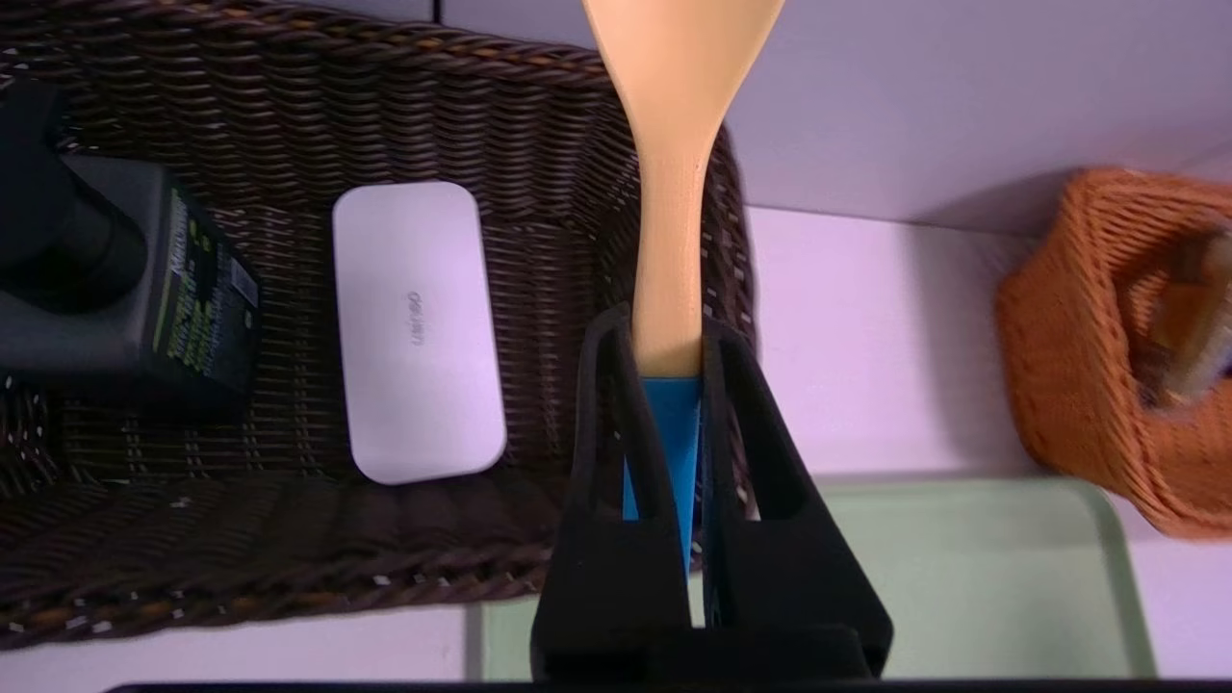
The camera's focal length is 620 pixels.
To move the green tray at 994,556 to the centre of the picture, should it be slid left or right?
left
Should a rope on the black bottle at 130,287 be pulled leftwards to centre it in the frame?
no
